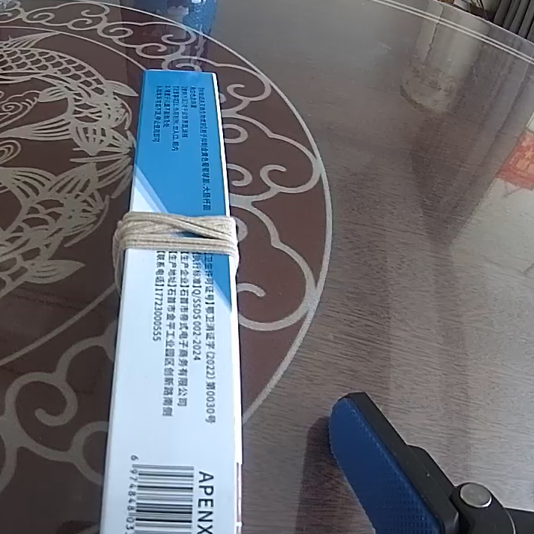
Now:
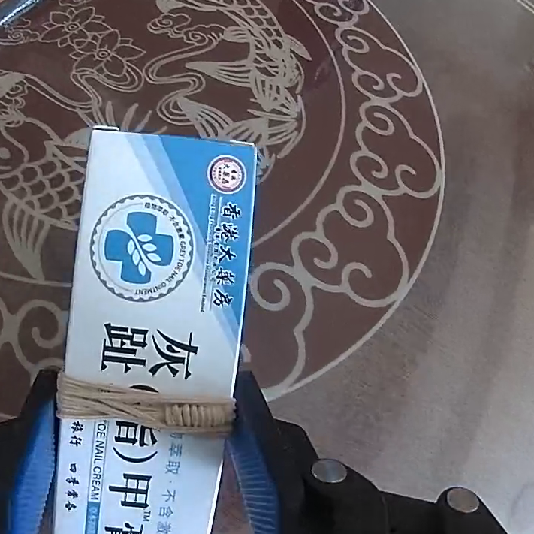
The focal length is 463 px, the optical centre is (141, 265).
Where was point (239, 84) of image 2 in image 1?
[59, 138]
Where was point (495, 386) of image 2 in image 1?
[477, 366]
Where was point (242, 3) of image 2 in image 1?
[57, 65]
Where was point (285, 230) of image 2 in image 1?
hidden
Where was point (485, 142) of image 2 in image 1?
[359, 119]
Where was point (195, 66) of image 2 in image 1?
[9, 134]
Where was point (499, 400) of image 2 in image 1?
[489, 381]
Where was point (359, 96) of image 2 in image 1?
hidden
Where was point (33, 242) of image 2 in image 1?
out of view
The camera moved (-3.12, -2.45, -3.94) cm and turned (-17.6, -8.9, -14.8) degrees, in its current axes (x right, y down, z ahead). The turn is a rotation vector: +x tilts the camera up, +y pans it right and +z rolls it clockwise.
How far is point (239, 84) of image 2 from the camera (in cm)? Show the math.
Same point in image 1: (59, 138)
Lens distortion: too large to triangulate
Estimated depth ≈ 20.0 cm
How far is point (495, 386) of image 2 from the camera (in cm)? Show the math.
Same point in image 1: (477, 366)
Lens distortion: too large to triangulate
Estimated depth ≈ 15.2 cm
